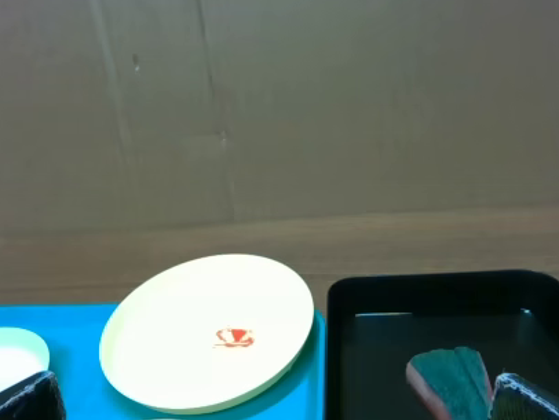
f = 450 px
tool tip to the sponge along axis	0.160m
